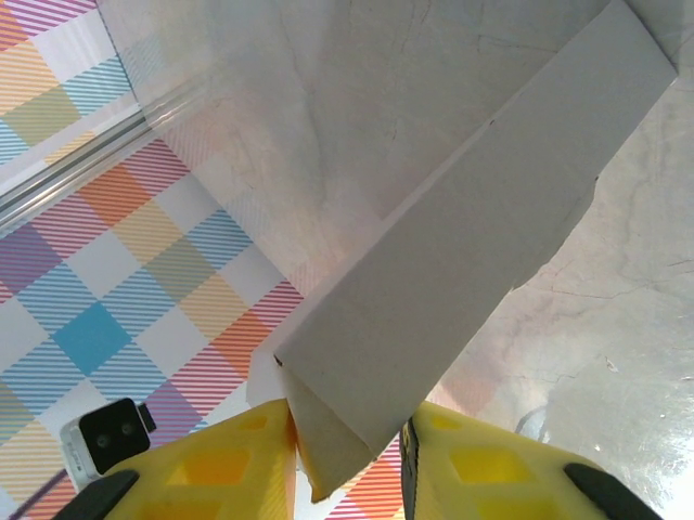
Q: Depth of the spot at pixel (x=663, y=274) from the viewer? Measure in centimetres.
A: 16.1 centimetres
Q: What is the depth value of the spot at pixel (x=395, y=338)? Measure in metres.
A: 0.084 metres
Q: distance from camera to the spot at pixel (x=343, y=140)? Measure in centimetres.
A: 27.2 centimetres
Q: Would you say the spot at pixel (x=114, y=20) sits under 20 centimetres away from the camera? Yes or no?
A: No
